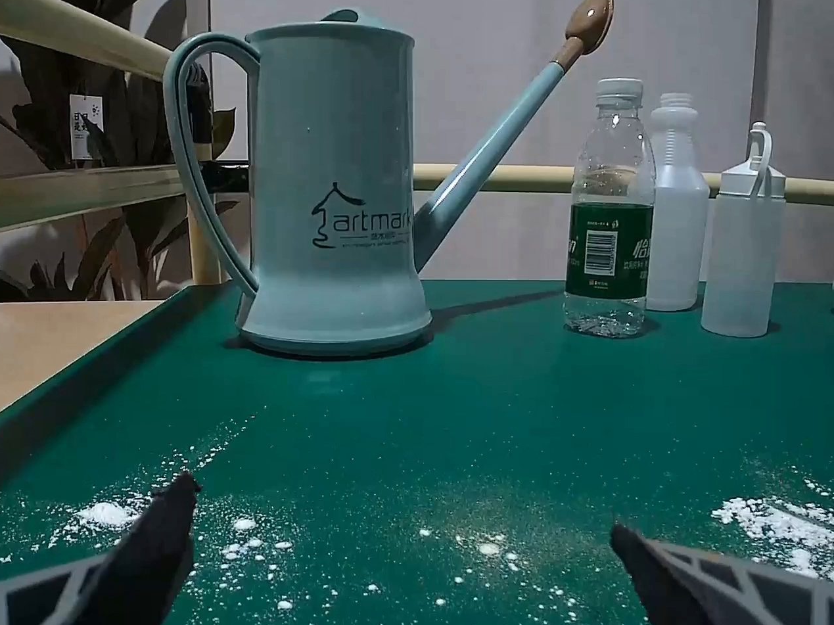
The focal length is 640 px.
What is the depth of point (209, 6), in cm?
146.2
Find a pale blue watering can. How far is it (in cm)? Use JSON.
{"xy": [332, 281], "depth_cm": 41.0}
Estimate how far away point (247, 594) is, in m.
0.190
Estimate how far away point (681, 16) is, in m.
1.370
